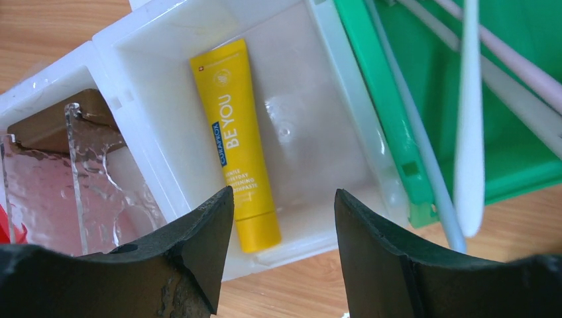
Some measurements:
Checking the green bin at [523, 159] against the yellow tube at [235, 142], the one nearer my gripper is the yellow tube.
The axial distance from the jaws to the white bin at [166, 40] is 0.075 metres.
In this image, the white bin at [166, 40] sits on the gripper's left.
